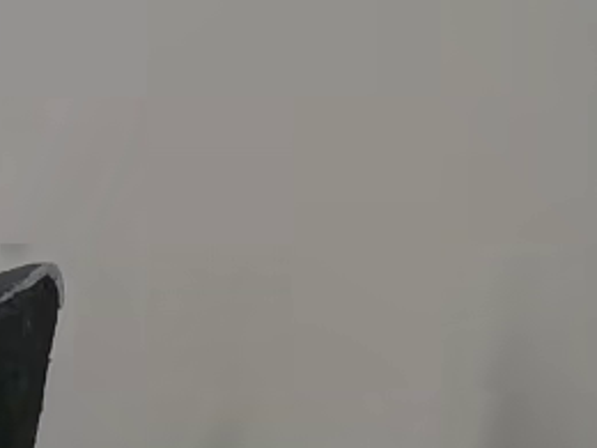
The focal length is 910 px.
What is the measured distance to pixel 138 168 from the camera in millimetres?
191

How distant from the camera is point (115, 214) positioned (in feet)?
0.596

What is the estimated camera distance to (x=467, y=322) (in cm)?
15.1

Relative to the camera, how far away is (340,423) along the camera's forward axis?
14.1cm

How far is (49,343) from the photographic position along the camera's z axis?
9.6 centimetres

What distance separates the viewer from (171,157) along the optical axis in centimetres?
19.2

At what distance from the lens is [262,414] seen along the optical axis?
0.469ft
